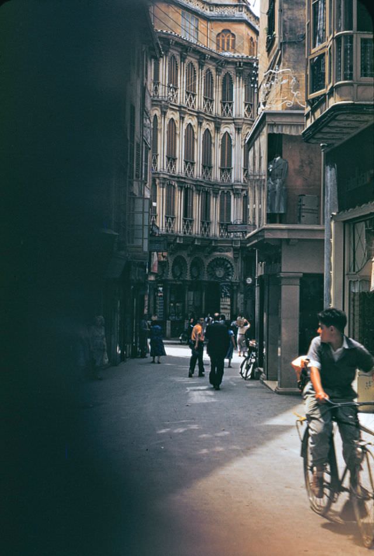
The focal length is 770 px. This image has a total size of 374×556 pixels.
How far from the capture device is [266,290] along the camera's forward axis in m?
19.0

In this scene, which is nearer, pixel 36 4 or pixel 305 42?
pixel 36 4

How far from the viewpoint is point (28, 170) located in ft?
24.7

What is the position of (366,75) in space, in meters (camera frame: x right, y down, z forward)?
(2.65, -2.99, 11.30)

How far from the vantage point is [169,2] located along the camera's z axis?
5164 millimetres

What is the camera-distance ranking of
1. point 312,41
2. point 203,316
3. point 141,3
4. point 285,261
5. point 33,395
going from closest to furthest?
point 141,3 < point 33,395 < point 312,41 < point 285,261 < point 203,316

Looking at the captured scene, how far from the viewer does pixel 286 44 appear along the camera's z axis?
17641mm

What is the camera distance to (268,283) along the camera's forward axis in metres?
18.9

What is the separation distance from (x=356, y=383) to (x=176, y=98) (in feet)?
117

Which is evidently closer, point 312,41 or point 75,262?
point 75,262

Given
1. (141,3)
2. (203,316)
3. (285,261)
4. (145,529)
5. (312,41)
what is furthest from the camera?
(203,316)

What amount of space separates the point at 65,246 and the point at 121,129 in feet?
9.88

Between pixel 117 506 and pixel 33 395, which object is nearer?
pixel 117 506

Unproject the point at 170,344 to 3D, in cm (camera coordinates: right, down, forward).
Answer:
(-86, 342, 3941)

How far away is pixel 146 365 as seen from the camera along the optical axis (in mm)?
24078

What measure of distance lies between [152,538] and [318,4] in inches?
409

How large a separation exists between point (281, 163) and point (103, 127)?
8888 mm

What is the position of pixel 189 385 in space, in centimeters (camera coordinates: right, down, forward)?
(5, 249, 1775)

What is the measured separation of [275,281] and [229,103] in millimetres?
32787

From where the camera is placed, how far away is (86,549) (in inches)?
194

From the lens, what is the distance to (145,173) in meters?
32.2

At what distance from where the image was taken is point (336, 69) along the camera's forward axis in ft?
37.6

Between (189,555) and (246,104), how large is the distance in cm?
4672
